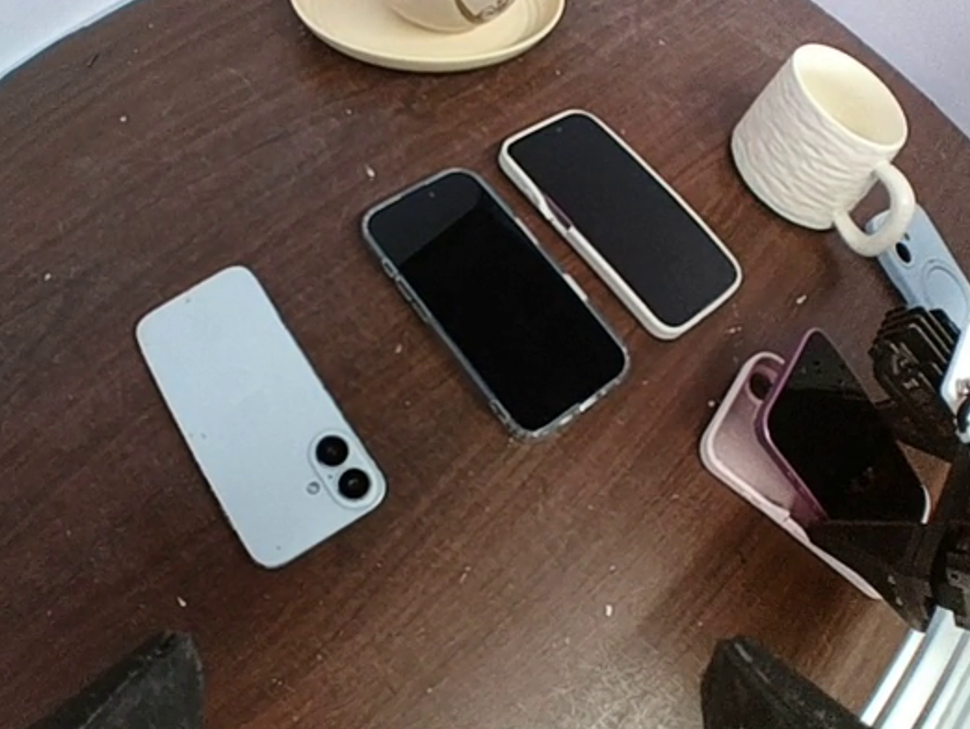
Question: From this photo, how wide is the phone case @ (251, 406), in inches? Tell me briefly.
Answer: The phone case @ (251, 406) measures 2.7 inches across.

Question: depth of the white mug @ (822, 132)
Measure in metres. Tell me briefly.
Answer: Measured from the camera, the white mug @ (822, 132) is 0.305 metres away.

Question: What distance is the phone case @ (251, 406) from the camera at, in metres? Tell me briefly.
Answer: The phone case @ (251, 406) has a depth from the camera of 0.284 metres.

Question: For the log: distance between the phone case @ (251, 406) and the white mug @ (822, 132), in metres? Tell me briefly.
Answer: The white mug @ (822, 132) lies at a distance from the phone case @ (251, 406) of about 0.346 metres.

